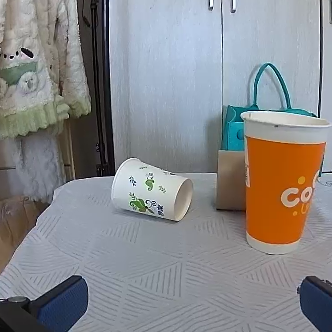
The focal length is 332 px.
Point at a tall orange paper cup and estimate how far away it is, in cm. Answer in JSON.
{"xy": [282, 183], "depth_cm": 29.2}
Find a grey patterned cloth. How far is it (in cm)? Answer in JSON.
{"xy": [186, 274], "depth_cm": 29.3}
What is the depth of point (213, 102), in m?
1.002
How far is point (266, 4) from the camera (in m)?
0.899
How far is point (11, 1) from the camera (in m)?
0.539
